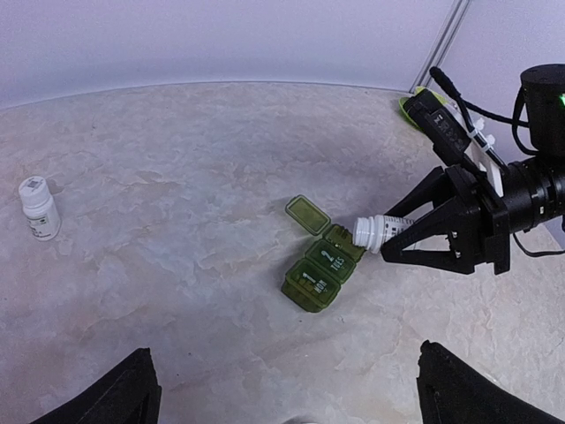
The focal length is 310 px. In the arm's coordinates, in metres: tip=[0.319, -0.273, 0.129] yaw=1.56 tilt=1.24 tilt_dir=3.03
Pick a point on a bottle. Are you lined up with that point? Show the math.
Bottle: at (377, 231)
Where the gripper would land if lowered vertically: (236, 411)
Gap right in the picture ≈ 0.099 m
Gap up in the picture ≈ 0.132 m
Picture right, in the arm's axes = (cos(yaw), sin(yaw)) = (cos(1.56), sin(1.56)) = (0.011, 1.000)
Picture up, in the arm's axes = (-sin(yaw), cos(yaw)) = (-1.000, 0.011)
Move = gap right · picture right + gap up · picture up = 0.099 · (0.011, 1.000) + 0.132 · (-1.000, 0.011) = (-0.131, 0.100) m
Target = tip + move = (0.319, -0.273) + (-0.131, 0.100) = (0.188, -0.173) m
Length of the move = √((-0.131)² + 0.100²) = 0.165 m
Lined up (within 0.02 m)? 0.165 ≥ 0.02, so no
